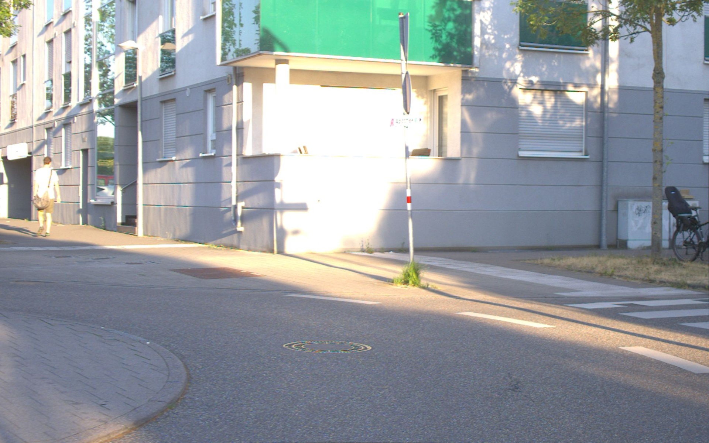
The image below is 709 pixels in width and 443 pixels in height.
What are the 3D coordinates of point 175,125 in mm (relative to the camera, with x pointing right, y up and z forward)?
(-4081, 2103, 29300)

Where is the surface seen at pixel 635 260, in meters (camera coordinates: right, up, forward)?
(5.23, -0.79, 23.34)

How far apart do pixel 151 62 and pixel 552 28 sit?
1263 cm

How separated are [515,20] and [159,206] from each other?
398 inches

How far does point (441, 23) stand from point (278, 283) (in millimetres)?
7045

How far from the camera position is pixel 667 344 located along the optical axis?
1274cm

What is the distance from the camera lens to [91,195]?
36.9 m

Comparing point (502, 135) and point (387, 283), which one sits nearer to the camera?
point (387, 283)

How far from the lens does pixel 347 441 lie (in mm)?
7783

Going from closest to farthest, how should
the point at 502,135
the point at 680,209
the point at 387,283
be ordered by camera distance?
the point at 387,283, the point at 680,209, the point at 502,135

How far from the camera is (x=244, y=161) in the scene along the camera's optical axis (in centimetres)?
2429

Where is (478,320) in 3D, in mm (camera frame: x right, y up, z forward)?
(1442, -1172, 14435)

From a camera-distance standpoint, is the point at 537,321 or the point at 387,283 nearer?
the point at 537,321

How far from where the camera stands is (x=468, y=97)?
80.2 feet

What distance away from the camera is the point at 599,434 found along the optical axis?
26.9ft

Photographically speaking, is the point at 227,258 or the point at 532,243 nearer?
the point at 227,258

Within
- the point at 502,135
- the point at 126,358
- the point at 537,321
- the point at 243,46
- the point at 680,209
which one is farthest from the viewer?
the point at 502,135

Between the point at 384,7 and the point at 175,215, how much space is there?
8.46 metres

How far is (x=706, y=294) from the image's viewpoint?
1754 centimetres

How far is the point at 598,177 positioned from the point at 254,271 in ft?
28.1

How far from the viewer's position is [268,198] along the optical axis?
2326cm

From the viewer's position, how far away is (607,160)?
25899mm

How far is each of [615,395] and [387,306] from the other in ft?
22.0
